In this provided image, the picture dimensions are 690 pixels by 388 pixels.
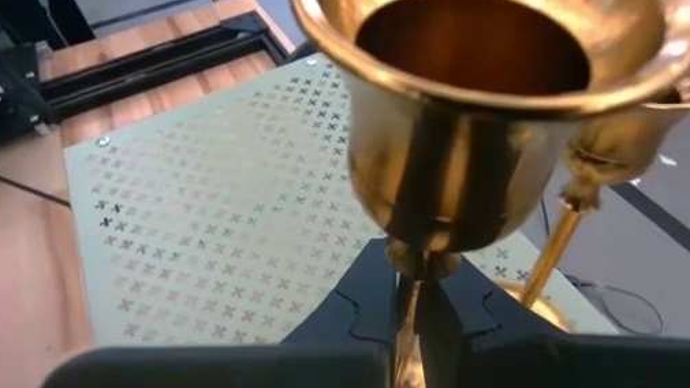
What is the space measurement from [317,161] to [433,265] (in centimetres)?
22.7

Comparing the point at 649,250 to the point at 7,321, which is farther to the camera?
the point at 649,250

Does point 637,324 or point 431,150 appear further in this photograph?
point 637,324

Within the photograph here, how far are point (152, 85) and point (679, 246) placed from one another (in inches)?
57.74

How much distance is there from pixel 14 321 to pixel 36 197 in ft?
0.510

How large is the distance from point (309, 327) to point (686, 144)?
6.300 feet

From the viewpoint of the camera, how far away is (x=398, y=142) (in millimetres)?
62

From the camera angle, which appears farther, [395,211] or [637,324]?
[637,324]

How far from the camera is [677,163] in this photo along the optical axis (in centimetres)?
148.0

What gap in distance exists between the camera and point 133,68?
63.1 centimetres

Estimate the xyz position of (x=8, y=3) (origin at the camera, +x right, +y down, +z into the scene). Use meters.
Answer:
(-0.580, -0.329, 0.762)

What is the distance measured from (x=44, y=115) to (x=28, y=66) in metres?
0.114

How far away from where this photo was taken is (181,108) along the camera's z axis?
346 mm

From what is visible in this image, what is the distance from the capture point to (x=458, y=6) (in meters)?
0.082

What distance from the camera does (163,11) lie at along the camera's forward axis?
2.336 meters

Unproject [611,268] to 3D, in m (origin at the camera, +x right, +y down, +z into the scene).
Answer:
(0.775, 0.217, 1.265)

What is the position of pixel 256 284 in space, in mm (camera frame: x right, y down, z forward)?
(-49, 50, 250)

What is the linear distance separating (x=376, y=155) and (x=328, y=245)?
200 mm

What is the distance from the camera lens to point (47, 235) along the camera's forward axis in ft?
1.554

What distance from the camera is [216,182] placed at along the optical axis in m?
0.297

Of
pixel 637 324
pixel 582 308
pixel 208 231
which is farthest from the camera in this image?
pixel 637 324

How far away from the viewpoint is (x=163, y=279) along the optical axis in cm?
25.6

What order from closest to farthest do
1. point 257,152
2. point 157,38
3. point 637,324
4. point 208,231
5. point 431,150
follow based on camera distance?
point 431,150 < point 208,231 < point 257,152 < point 157,38 < point 637,324
